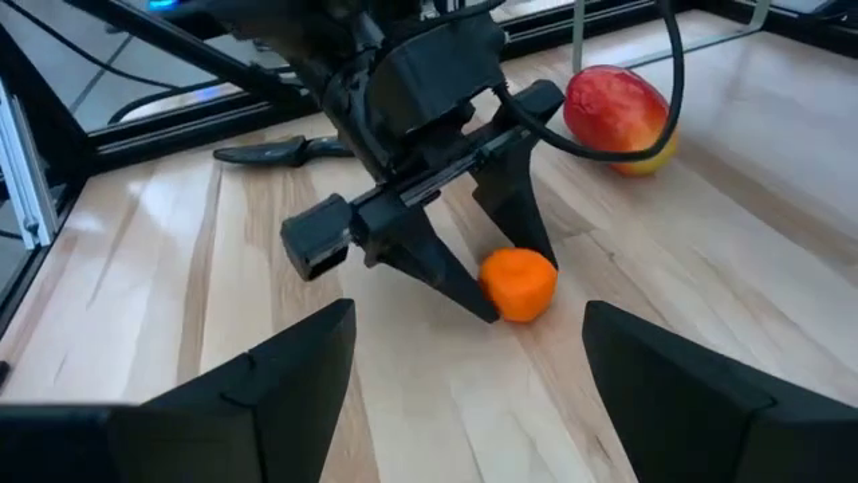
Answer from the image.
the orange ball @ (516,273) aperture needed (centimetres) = 3.6
